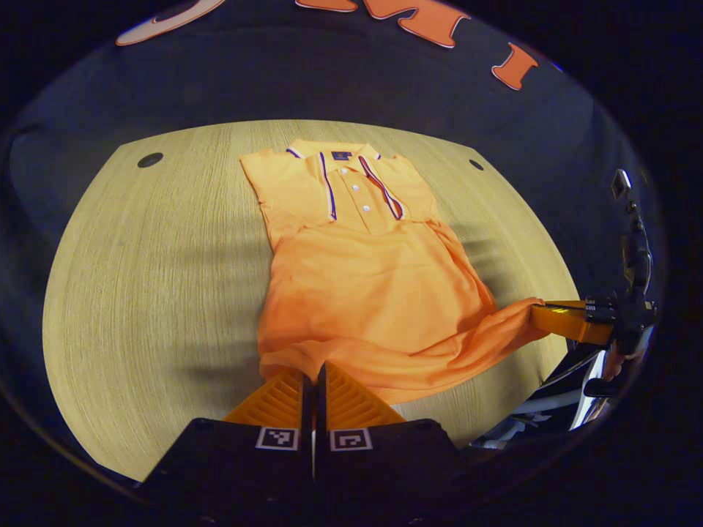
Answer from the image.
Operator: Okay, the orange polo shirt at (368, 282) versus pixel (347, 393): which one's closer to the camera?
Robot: Pixel (347, 393).
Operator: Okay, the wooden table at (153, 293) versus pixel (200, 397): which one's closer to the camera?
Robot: Pixel (200, 397).
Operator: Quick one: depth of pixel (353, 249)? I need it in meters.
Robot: Roughly 0.287m.
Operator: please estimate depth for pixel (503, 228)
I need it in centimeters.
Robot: Roughly 41.9cm.
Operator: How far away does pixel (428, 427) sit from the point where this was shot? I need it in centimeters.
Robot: Roughly 6.6cm.
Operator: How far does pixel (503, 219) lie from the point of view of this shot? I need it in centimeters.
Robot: Roughly 43.7cm.
